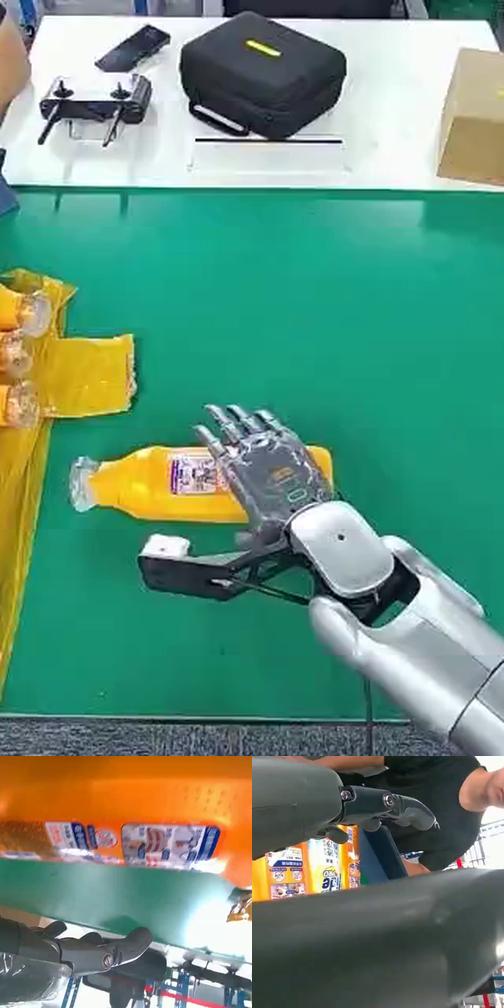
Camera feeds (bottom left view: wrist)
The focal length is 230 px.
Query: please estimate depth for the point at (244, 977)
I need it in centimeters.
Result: about 80.1 centimeters
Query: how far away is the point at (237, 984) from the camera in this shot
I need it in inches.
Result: about 31.1 inches
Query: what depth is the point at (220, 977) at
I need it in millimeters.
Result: about 810 millimeters
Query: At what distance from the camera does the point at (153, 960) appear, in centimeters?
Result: about 87.7 centimeters
